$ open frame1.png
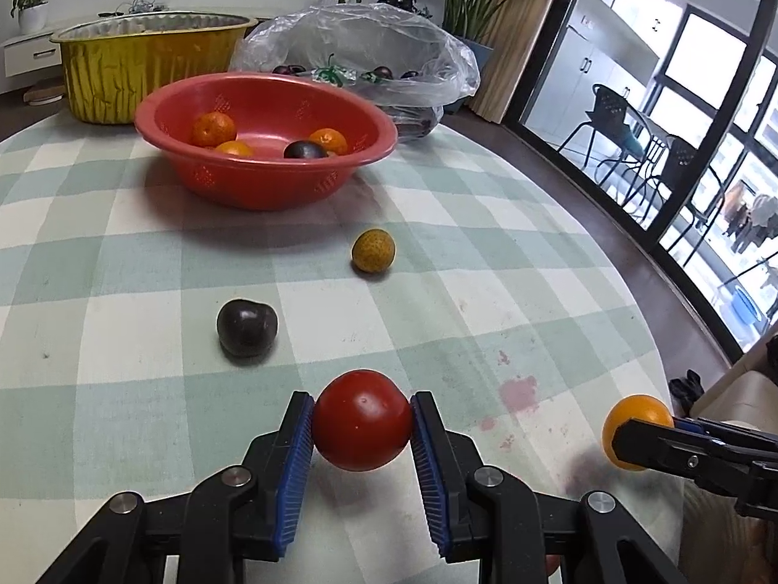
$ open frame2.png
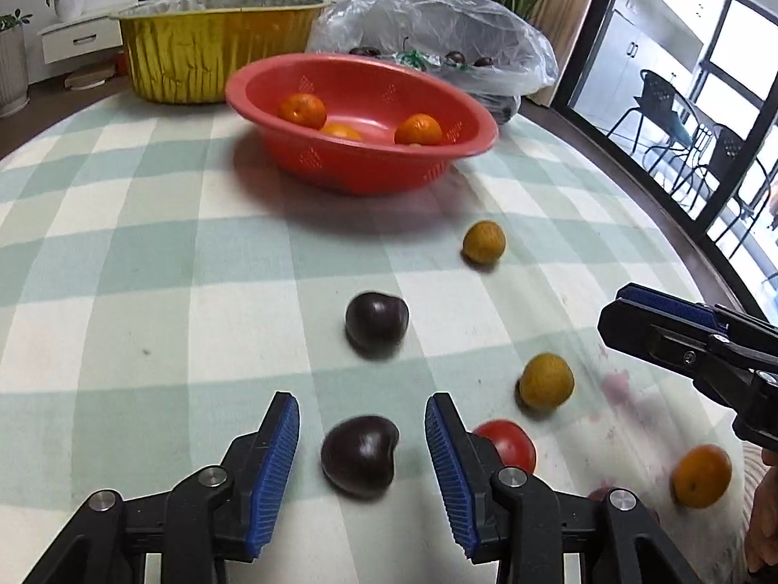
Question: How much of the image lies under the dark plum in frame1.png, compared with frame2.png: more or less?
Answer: more

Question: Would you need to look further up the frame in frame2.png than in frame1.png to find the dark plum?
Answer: no

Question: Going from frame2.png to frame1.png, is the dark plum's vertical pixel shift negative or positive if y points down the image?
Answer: negative

